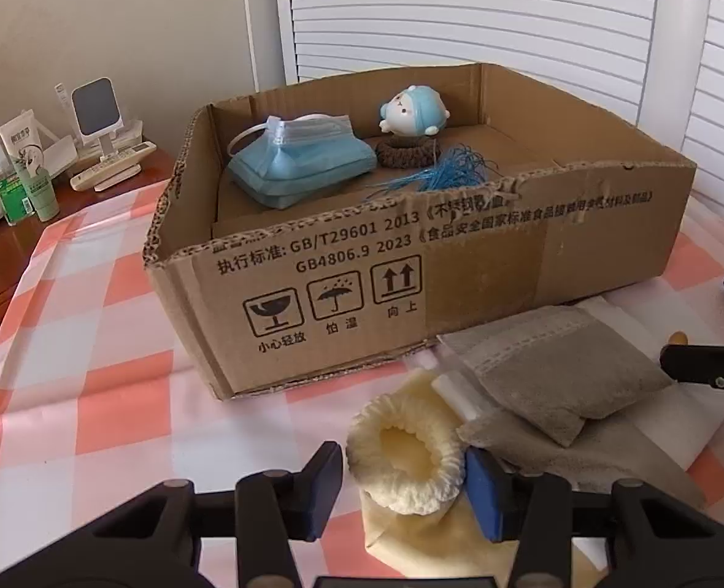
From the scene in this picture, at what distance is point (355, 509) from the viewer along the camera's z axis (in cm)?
15.1

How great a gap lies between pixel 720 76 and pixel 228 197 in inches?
16.64

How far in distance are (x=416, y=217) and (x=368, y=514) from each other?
104 millimetres

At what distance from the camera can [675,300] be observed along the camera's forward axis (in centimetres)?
21.4

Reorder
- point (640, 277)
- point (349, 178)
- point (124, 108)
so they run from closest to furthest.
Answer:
point (640, 277) → point (349, 178) → point (124, 108)

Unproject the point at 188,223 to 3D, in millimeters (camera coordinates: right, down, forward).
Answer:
(-84, -35, 208)

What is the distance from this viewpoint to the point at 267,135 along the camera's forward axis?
310 millimetres

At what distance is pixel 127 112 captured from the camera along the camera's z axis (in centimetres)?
76.1

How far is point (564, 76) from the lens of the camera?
448mm

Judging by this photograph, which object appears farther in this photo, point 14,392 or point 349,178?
point 349,178

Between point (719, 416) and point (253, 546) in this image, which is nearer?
point (253, 546)

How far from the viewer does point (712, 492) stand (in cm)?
13.0

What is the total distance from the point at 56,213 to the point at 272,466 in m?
0.562

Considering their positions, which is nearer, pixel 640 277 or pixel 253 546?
pixel 253 546

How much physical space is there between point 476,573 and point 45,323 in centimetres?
29.0

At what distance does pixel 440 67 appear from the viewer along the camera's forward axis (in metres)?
0.362

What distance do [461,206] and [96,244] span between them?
0.979 ft

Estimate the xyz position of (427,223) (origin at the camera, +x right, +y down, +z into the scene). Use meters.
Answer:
(0.023, -0.026, 0.163)

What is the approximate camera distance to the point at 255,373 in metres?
0.185

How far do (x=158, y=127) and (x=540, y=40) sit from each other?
71.9 centimetres

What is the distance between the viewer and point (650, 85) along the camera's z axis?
1.100ft

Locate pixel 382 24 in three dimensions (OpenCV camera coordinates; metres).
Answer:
(0.022, -0.427, 0.633)

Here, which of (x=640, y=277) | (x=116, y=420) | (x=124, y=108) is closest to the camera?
(x=116, y=420)
